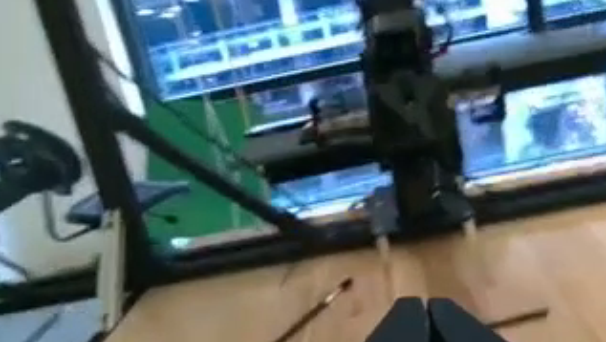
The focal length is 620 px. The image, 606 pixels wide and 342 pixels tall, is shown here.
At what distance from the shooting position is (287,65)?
359.1cm

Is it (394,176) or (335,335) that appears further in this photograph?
(394,176)

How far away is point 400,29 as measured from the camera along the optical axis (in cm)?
58.4

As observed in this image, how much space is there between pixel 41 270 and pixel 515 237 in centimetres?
63.2

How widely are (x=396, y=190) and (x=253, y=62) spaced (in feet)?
9.657

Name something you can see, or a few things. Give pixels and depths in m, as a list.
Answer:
- slim brush [306, 320]: 0.604 m

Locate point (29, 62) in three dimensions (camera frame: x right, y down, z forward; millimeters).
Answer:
(-1274, -506, 3118)

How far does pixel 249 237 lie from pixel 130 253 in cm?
15.3

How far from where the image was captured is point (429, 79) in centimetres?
57.7

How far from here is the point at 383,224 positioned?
753 mm

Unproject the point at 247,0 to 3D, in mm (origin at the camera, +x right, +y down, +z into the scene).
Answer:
(-292, -934, 3555)

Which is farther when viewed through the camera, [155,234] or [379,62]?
[155,234]

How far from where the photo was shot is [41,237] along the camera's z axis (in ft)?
8.339

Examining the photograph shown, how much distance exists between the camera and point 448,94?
58.4 centimetres

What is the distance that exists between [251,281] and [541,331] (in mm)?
371

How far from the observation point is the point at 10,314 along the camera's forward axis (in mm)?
838

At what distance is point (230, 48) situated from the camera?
11.834ft

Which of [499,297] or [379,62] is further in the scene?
[379,62]
